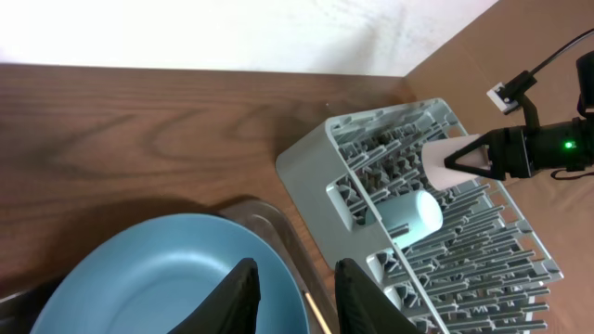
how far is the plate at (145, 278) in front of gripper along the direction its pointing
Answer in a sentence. Measured along the approach axis, the fingertips are short of the plate at (145, 278) by 4.5 in.
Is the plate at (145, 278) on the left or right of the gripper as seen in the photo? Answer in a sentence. The plate at (145, 278) is positioned to the gripper's left.
